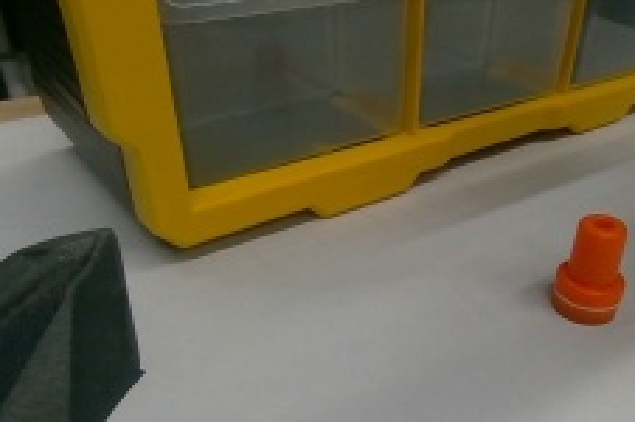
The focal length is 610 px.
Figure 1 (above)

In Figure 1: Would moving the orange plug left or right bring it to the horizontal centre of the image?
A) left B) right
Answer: A)
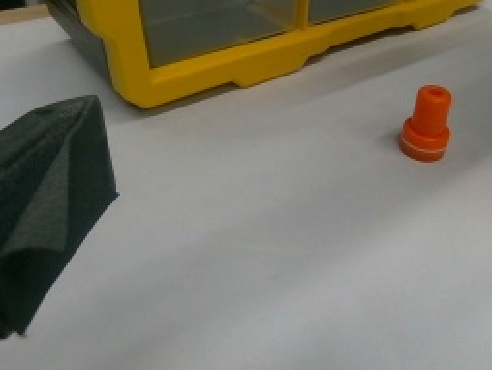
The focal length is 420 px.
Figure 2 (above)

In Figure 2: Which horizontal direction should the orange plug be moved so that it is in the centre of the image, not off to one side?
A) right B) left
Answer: B)
